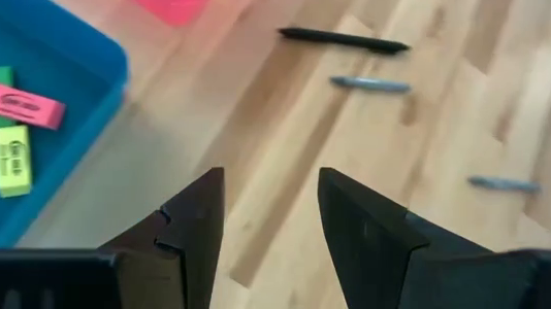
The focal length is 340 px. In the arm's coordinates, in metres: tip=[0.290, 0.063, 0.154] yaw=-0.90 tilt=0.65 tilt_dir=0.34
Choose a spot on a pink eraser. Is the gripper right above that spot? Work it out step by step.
Pink eraser: at (30, 108)
Spot straight below the gripper: (210, 203)
Offset right in the image: about -0.135 m
Offset up in the image: about 0.066 m
Image right, in the arm's axes = (cos(yaw), sin(yaw)) = (cos(-0.90), sin(-0.90)) = (0.622, -0.783)
Image up, in the arm's axes = (-sin(yaw), cos(yaw)) = (0.783, 0.622)
Move = offset right * image right + offset up * image up = -0.135 * (0.622, -0.783) + 0.066 * (0.783, 0.622) = (-0.032, 0.147) m
New position = tip + move = (0.290, 0.063) + (-0.032, 0.147) = (0.258, 0.210) m
Length of the move = sqrt((-0.032)^2 + 0.147^2) = 0.150 m
Lined up (within 0.02 m)? 0.150 >= 0.02, so no
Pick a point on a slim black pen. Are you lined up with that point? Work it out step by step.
Slim black pen: at (385, 46)
Spot straight below the gripper: (210, 203)
Offset right in the image: about 0.177 m
Offset up in the image: about 0.159 m
Image right, in the arm's axes = (cos(yaw), sin(yaw)) = (cos(-0.90), sin(-0.90)) = (0.622, -0.783)
Image up, in the arm's axes = (-sin(yaw), cos(yaw)) = (0.783, 0.622)
Move = offset right * image right + offset up * image up = 0.177 * (0.622, -0.783) + 0.159 * (0.783, 0.622) = (0.235, -0.040) m
New position = tip + move = (0.290, 0.063) + (0.235, -0.040) = (0.525, 0.023) m
Length of the move = sqrt(0.235^2 + (-0.040)^2) = 0.238 m
Lined up (within 0.02 m)? 0.238 >= 0.02, so no
